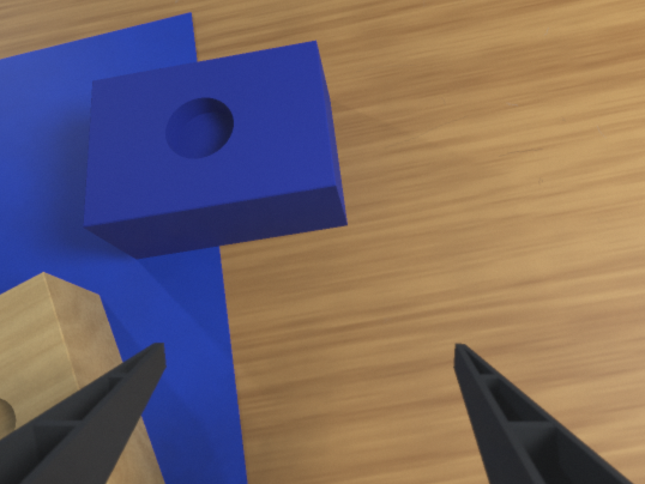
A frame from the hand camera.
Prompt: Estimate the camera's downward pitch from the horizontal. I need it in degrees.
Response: 69

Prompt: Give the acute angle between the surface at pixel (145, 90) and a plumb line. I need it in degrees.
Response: 90

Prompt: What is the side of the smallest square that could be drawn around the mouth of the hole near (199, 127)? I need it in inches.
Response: 1

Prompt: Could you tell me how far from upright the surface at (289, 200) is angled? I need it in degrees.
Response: 0

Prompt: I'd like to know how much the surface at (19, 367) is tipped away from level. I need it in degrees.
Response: 0

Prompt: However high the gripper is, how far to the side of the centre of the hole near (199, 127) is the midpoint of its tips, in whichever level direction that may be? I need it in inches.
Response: 4

